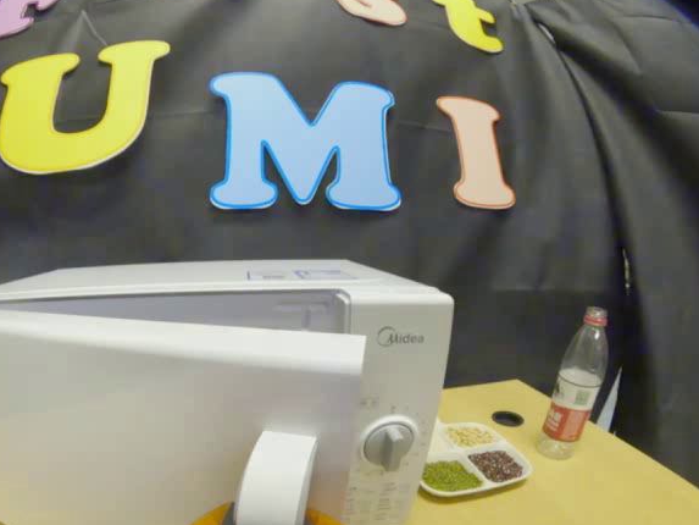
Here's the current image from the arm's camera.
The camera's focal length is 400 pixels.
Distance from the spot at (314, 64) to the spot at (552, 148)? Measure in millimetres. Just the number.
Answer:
640
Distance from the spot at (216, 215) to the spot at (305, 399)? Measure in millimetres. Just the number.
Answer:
585
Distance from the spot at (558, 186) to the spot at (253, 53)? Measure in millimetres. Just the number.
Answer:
787
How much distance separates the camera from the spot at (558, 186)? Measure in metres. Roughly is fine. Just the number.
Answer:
0.90
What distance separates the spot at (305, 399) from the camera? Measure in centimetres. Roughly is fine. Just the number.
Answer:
13
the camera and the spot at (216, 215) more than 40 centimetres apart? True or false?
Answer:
True
